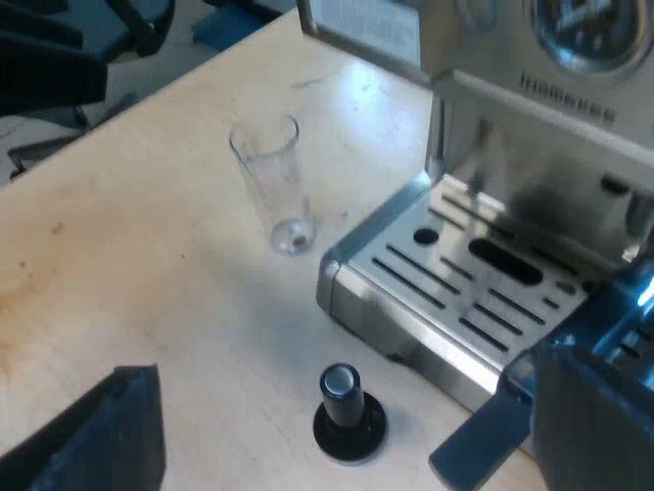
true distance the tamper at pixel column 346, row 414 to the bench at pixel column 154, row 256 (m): 0.256
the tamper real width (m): 0.046
